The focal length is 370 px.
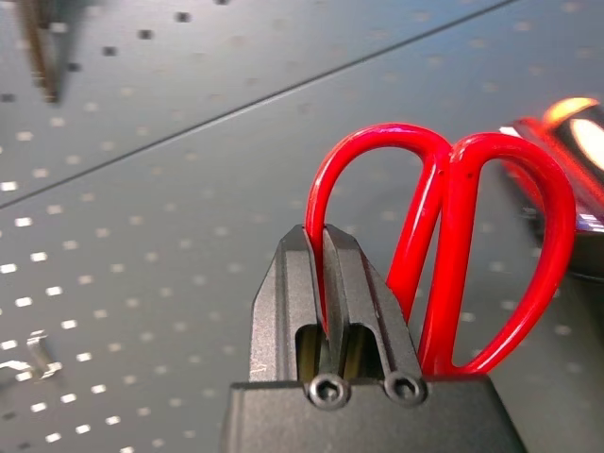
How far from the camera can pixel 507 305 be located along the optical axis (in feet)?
0.705

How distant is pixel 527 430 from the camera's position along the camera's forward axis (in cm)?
22.2

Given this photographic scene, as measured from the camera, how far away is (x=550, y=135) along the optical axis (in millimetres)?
193

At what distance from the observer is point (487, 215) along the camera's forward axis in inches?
8.30

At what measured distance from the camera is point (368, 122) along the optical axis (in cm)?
21.2

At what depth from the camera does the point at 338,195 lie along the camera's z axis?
218mm

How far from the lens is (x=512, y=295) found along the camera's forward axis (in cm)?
21.4

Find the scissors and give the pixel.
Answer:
(444, 236)
